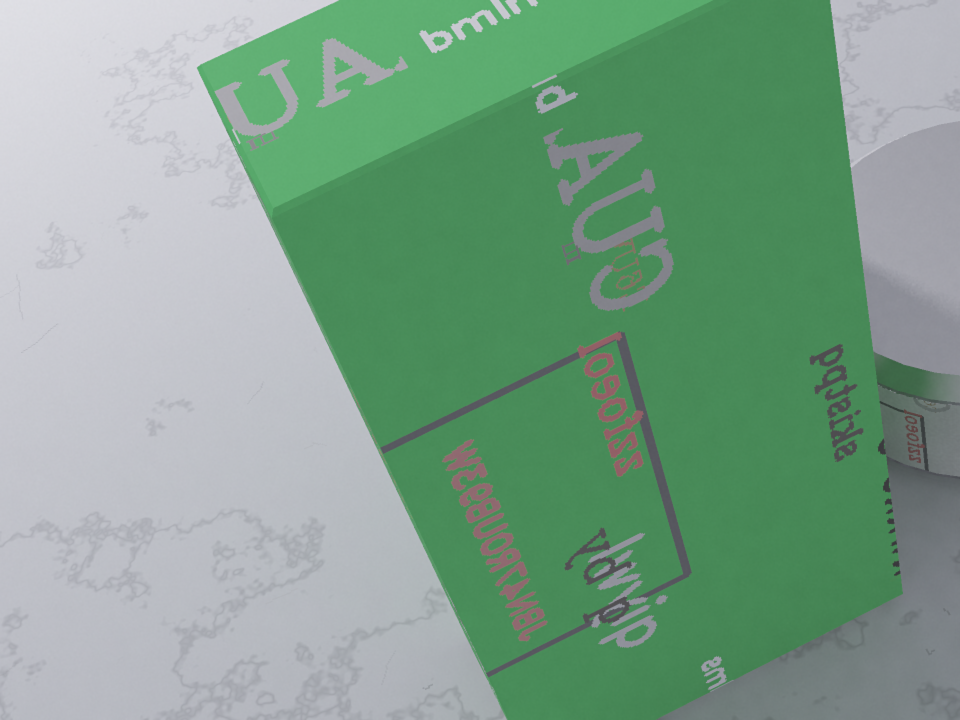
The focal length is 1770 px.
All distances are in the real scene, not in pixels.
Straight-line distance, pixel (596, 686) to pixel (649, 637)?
0.015 meters
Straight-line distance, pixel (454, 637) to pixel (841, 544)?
0.092 meters
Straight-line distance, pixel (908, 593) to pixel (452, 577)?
0.115 meters
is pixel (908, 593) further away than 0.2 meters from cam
yes
